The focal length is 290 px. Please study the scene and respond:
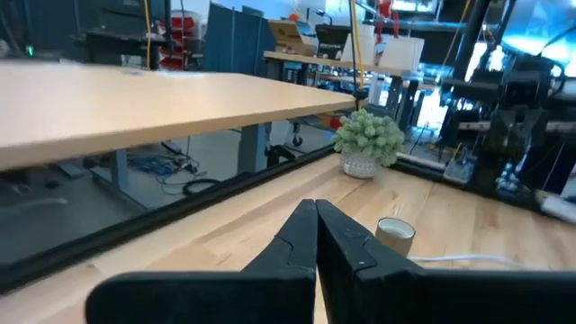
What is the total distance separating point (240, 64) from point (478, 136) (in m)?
2.63

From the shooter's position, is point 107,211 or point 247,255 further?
point 107,211

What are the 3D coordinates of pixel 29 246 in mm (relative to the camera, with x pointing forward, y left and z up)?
(1377, 1247, -389)

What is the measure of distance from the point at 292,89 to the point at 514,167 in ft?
2.55

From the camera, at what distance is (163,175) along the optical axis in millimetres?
2226

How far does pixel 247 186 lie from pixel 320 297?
276 mm

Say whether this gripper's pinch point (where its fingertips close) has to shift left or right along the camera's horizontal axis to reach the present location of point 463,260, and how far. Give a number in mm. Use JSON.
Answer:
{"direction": "right", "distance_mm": 244}

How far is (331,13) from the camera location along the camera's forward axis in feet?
13.09

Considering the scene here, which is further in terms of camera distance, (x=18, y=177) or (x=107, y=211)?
(x=18, y=177)

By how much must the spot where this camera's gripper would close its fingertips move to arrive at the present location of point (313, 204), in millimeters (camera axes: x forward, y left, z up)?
(-10, 2, 5)

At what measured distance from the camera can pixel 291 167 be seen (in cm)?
66.6

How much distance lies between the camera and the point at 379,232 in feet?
1.10

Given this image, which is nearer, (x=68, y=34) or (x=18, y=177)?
(x=18, y=177)

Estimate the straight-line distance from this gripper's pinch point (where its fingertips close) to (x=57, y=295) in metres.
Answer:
0.32

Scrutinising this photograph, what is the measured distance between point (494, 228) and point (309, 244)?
594 millimetres

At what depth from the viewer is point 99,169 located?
2.19 m

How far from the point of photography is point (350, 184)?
2.081 feet

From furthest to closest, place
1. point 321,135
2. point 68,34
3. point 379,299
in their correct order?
1. point 321,135
2. point 68,34
3. point 379,299

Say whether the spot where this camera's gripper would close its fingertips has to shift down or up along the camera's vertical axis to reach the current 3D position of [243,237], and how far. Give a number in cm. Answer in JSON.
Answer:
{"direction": "down", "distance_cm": 8.4}

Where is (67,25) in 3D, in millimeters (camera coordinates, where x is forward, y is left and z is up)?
(2416, 1871, 1166)

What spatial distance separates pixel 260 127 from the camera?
3.981ft

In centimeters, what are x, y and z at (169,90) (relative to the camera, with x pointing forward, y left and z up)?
(82.3, 34.2, 21.1)

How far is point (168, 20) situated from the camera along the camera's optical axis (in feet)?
7.86

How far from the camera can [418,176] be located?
0.73 m

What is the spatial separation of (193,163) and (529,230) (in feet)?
7.73

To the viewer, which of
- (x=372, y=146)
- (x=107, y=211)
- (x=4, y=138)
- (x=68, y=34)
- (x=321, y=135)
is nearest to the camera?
(x=4, y=138)

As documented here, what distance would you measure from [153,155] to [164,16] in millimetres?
1169
